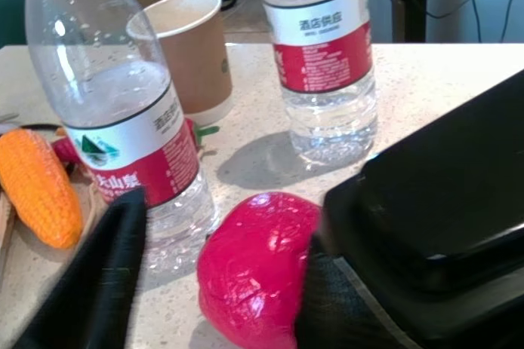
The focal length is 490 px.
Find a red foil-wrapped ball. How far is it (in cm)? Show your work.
Pixel: (257, 272)
Endpoints: (238, 346), (267, 192)
Apparent span = √((267 − 238)² + (346 − 192)²) = 157 px
Real span ≈ 7.7 cm
Depth = focal length × real span ÷ apparent span = 490 × 7.7 ÷ 157 = 24.0 cm
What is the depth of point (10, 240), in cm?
39.1
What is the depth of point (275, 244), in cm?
22.6
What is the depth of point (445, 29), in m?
1.514
